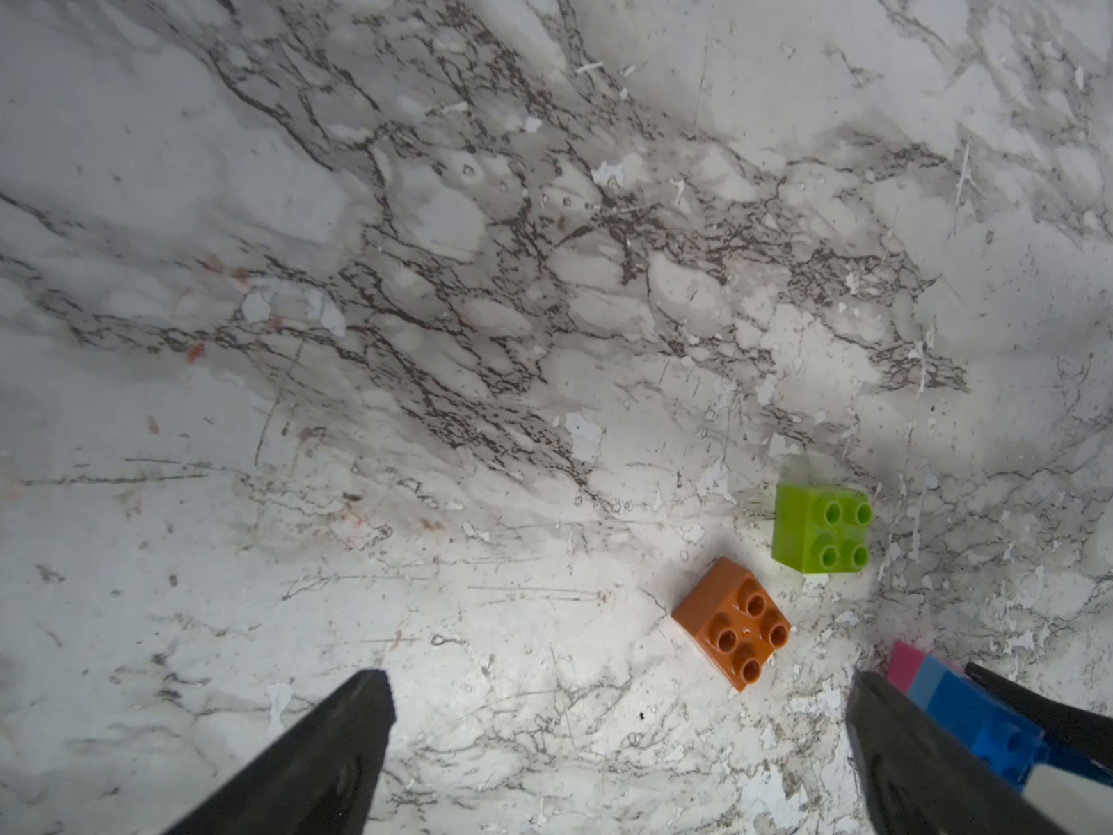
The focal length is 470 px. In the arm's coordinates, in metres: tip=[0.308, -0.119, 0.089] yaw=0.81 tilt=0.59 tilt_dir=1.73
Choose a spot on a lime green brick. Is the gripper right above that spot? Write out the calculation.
Lime green brick: pixel (825, 517)
Spot straight below the gripper: (530, 574)
Gap right in the image ~ 0.111 m
Gap up in the image ~ 0.016 m
Image right, in the arm's axes = (cos(yaw), sin(yaw)) = (cos(0.81), sin(0.81)) = (0.689, 0.724)
Image up, in the arm's axes = (-sin(yaw), cos(yaw)) = (-0.724, 0.689)
Move = gap right * image right + gap up * image up = 0.111 * (0.689, 0.724) + 0.016 * (-0.724, 0.689) = (0.065, 0.091) m
Goal = tip + move = (0.308, -0.119) + (0.065, 0.091) = (0.373, -0.028) m
Distance to move = sqrt(0.065**2 + 0.091**2) = 0.112 m
Lined up (within 0.02 m)? 0.112 >= 0.02, so no
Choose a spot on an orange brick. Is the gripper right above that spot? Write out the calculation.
Orange brick: pixel (727, 613)
Spot straight below the gripper: (530, 574)
Gap right in the image ~ 0.070 m
Gap up in the image ~ -0.016 m
Image right, in the arm's axes = (cos(yaw), sin(yaw)) = (cos(0.81), sin(0.81)) = (0.689, 0.724)
Image up, in the arm's axes = (-sin(yaw), cos(yaw)) = (-0.724, 0.689)
Move = gap right * image right + gap up * image up = 0.070 * (0.689, 0.724) + (-0.016) * (-0.724, 0.689) = (0.060, 0.040) m
Goal = tip + move = (0.308, -0.119) + (0.060, 0.040) = (0.368, -0.079) m
Distance to move = sqrt(0.060**2 + 0.040**2) = 0.072 m
Lined up (within 0.02 m)? 0.072 >= 0.02, so no
